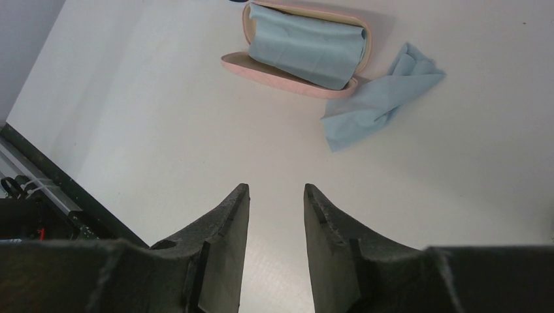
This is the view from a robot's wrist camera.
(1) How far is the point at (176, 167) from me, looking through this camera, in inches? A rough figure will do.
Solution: roughly 15 inches
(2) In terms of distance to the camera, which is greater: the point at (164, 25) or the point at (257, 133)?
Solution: the point at (164, 25)
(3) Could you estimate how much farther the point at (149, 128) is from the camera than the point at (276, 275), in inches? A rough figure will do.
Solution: roughly 4 inches
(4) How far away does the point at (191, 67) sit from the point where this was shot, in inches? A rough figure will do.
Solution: roughly 16 inches
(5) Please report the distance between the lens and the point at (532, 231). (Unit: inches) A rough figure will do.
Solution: roughly 9 inches
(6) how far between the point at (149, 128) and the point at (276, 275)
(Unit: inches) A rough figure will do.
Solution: roughly 11 inches
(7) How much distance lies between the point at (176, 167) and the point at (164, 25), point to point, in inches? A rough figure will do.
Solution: roughly 9 inches
